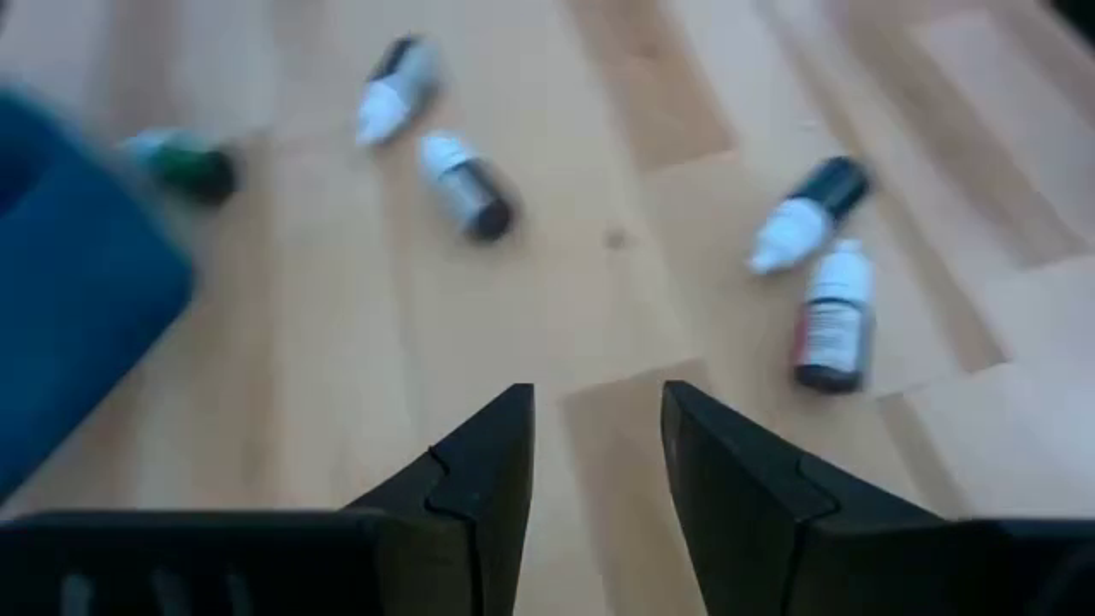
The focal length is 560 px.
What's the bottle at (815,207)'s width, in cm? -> My estimate is 1.8 cm.
